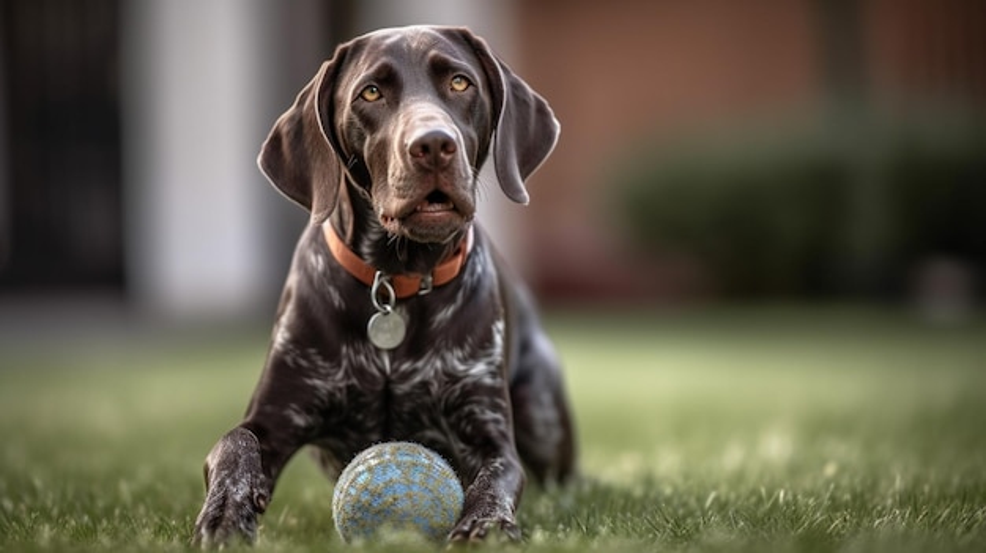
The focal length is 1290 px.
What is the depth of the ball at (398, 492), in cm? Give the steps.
Edges: (332, 496), (464, 496)
Actual span ~ 32.0 cm
Apparent span = 464 - 332 = 132 px
Depth = focal length * actual span / apparent span = 1290 * 32.0 / 132 = 312.7 cm
